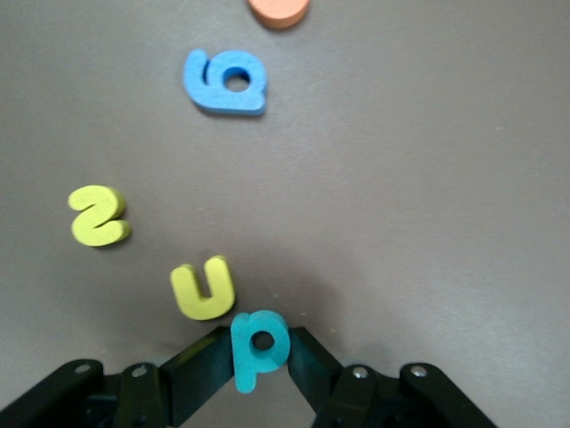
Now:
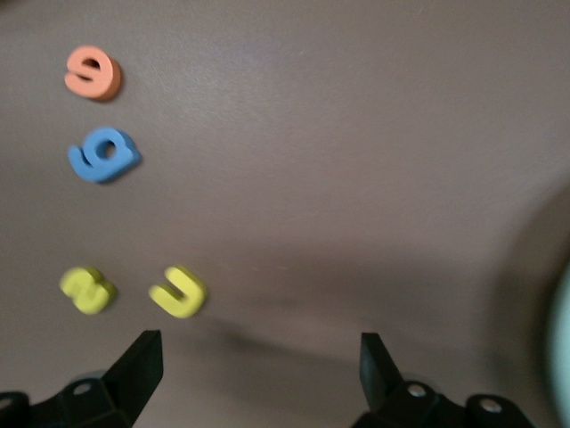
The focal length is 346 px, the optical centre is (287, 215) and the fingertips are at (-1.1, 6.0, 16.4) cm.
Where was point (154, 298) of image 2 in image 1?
[173, 280]
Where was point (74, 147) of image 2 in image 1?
[202, 53]
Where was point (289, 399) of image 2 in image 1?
out of view
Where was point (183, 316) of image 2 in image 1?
[194, 317]
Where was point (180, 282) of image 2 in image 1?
[216, 280]
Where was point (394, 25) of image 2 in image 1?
out of view
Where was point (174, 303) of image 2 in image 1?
[192, 298]
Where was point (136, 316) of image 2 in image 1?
[133, 281]
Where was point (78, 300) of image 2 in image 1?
[80, 219]
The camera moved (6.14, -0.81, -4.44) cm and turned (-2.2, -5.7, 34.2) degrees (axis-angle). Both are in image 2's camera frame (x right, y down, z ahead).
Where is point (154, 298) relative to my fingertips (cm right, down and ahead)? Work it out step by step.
Same point in image 1: (173, 280)
Lens distortion: small
Corrected for the turn = (173, 280) rotated by (2.2, 5.7, -34.2) degrees = (259, 307)
Disparity in x = 259 - 154 = 105 px
Pixels from centre = 259 - 287 = -28 px
Depth = (focal length × move right - pixels from centre × move ahead) / disparity = (346 × 6.14 - (-28) × (-4.44)) / 105 = (2124.44 - 124.32) / 105 = 2000.12 / 105 = 19.0 cm
Right of the camera = (x - centre x) × depth / focal length = (154 - 287) × 19.0 / 346 = -7.3 cm
Down from the camera = (y - centre y) × depth / focal length = (298 - 215) × 19.0 / 346 = 4.6 cm
Offset = (right, down, depth) - fingertips = (-7.3, 4.6, 19.0) - (-1.1, 6.0, 16.4) = (-6.2, -1.4, 2.6) cm
Would the fingertips close on that exact spot? no
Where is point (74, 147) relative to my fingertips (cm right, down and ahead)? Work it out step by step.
Same point in image 1: (202, 53)
Lens distortion: small
Corrected for the turn = (202, 53) rotated by (2.2, 5.7, -34.2) degrees = (157, 108)
Disparity in x = 157 - 74 = 83 px
Pixels from centre = 157 - 287 = -130 px
Depth = (focal length × move right - pixels from centre × move ahead) / disparity = (346 × 6.14 - (-130) × (-4.44)) / 83 = (2124.44 - 577.2) / 83 = 1547.24 / 83 = 18.6 cm
Right of the camera ≈ -11.6 cm
Down from the camera ≈ -3.7 cm
Offset = (right, down, depth) - fingertips = (-11.6, -3.7, 18.6) - (-1.1, 6.0, 16.4) = (-10.5, -9.7, 2.2) cm
Would the fingertips close on that exact spot? no
